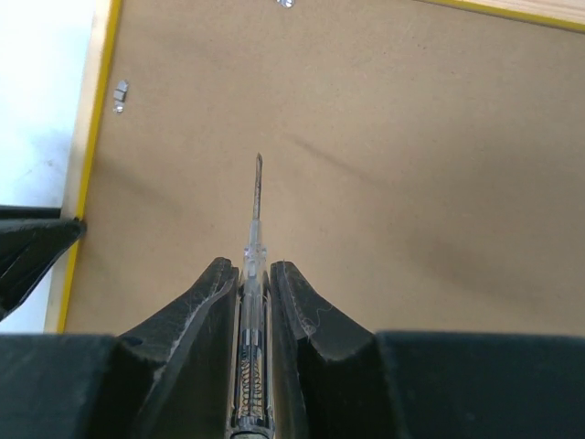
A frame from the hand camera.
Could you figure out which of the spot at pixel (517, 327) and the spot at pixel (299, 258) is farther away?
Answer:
the spot at pixel (299, 258)
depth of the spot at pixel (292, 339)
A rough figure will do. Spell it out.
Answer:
three inches
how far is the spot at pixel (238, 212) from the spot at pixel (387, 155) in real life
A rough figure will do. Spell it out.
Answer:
four inches
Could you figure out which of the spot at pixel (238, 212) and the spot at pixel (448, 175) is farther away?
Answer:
the spot at pixel (238, 212)
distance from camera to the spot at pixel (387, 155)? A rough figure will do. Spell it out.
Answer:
eight inches
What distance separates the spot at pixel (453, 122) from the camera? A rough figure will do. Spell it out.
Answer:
eight inches
